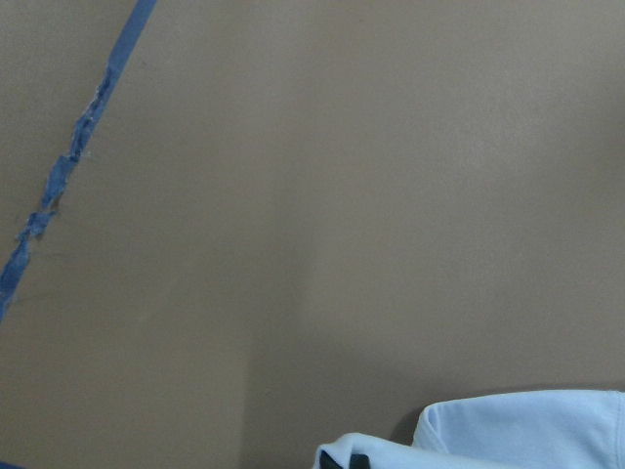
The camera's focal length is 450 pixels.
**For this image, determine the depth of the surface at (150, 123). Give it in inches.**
Close to 9.7 in.

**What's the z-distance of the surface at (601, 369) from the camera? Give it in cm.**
I'd estimate 24.5 cm.

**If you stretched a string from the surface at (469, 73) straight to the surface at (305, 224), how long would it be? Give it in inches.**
Best guess: 5.6 in.

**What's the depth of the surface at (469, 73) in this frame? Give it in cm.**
Roughly 28.0 cm.

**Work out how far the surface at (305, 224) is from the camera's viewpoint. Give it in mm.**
Somewhere near 243 mm.

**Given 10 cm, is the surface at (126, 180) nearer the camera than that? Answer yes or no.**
No.

